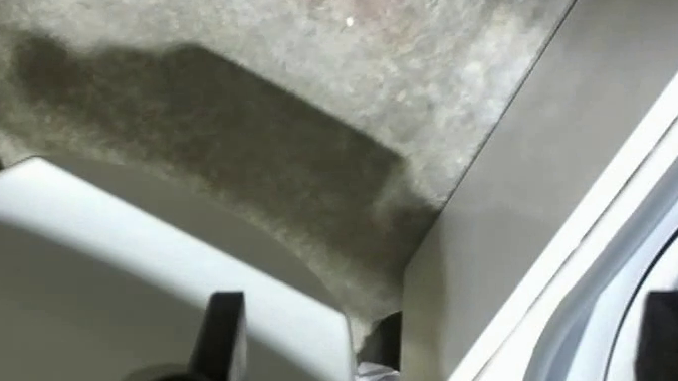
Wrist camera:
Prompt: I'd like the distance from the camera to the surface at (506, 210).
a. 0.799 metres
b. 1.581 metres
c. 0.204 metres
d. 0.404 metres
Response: a.

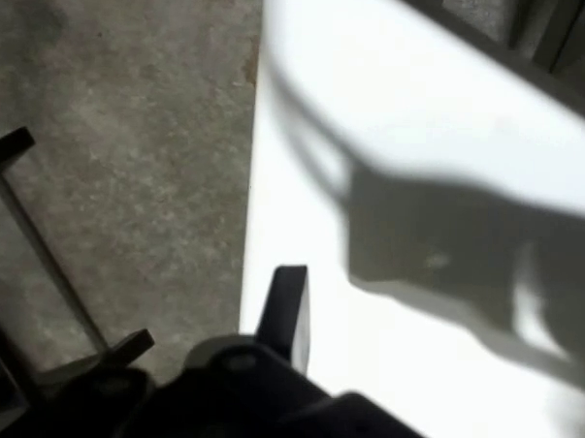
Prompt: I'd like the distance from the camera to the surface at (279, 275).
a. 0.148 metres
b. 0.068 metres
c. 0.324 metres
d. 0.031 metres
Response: a.

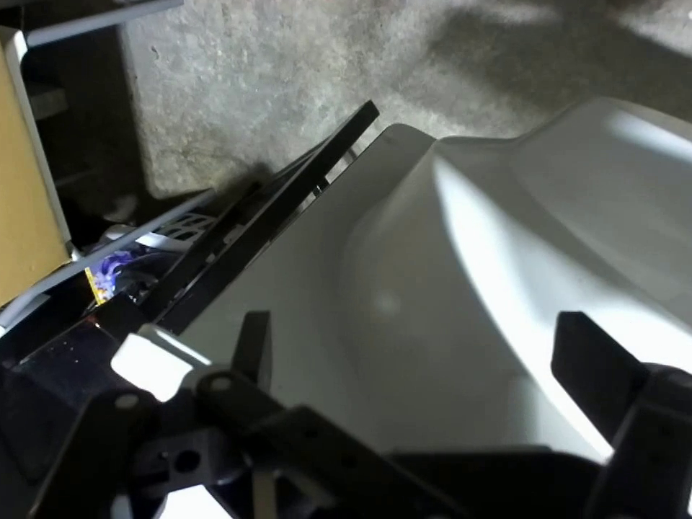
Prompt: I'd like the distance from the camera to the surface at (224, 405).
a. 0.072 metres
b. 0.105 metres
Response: b.

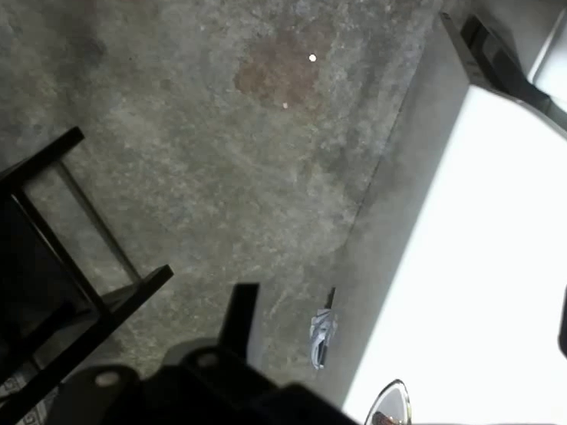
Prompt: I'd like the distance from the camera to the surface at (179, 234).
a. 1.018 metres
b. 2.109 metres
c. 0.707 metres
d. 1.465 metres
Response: d.

